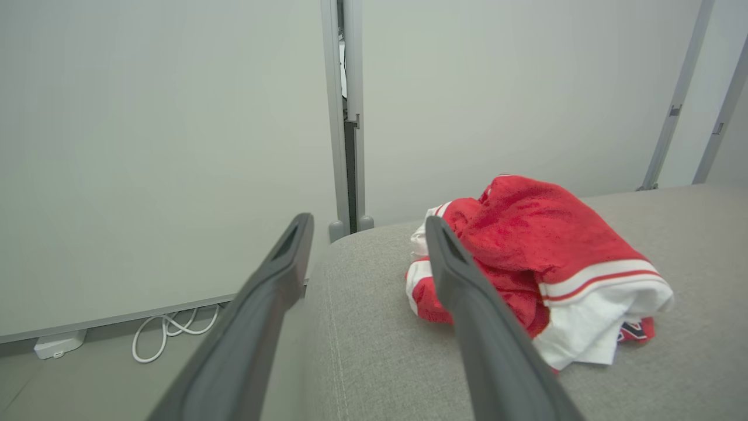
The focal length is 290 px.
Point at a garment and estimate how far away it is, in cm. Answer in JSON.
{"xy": [577, 284], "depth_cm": 19.8}
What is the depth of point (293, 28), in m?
0.548
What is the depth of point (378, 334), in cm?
27.6
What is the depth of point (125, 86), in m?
0.509
